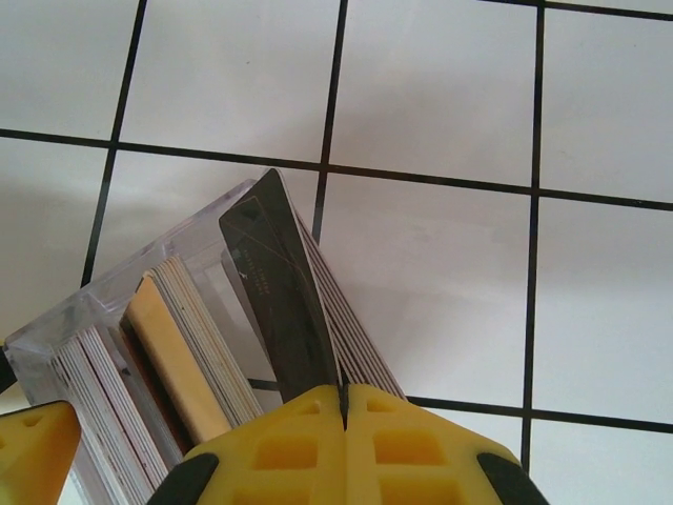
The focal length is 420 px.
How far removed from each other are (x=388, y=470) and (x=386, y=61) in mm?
193

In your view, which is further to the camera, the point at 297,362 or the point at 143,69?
the point at 143,69

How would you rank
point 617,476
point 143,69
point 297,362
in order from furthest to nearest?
point 143,69, point 617,476, point 297,362

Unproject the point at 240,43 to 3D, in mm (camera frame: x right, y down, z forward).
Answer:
(-47, -105, 203)

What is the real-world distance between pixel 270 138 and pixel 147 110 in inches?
2.39

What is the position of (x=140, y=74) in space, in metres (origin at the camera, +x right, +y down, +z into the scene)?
(-0.095, -0.089, 0.200)

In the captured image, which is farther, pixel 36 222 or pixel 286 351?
pixel 36 222

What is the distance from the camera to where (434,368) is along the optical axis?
0.595 feet

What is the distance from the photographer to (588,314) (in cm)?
18.6

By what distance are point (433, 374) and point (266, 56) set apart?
0.555ft

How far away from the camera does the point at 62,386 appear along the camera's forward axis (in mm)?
129

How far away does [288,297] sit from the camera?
111mm

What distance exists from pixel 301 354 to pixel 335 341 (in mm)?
12

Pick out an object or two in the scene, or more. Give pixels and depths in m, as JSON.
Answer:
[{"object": "dark card", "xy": [279, 285], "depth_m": 0.112}]

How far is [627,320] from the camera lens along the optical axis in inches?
7.34

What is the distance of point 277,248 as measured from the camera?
0.365ft

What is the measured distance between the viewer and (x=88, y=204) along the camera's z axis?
0.622 ft

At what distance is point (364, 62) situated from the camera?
20.3cm
